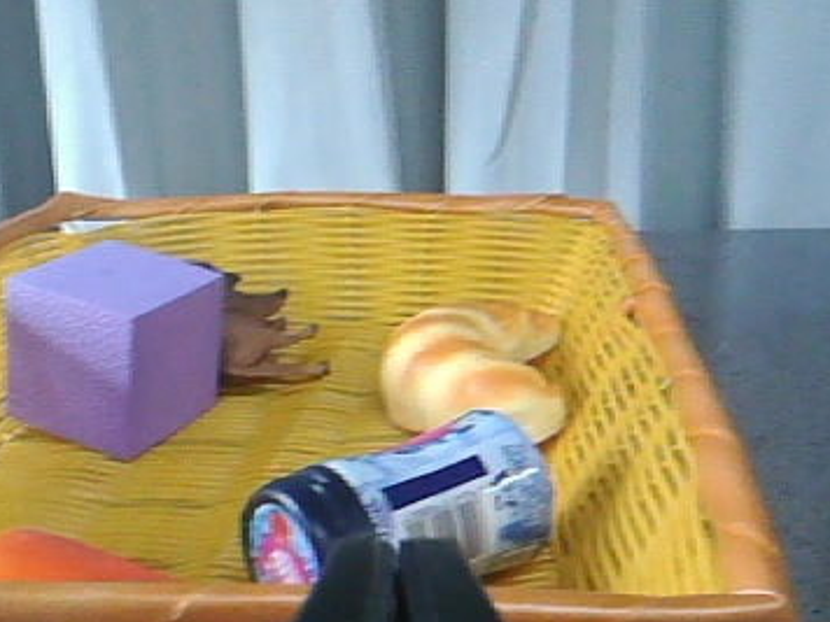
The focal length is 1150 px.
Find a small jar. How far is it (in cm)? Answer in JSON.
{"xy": [472, 485], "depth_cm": 32.5}
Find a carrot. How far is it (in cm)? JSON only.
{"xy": [15, 555], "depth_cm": 28.8}
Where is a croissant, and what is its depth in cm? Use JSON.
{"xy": [460, 357], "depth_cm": 43.2}
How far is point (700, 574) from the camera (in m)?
0.253
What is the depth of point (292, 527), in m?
0.308
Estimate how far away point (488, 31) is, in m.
0.704
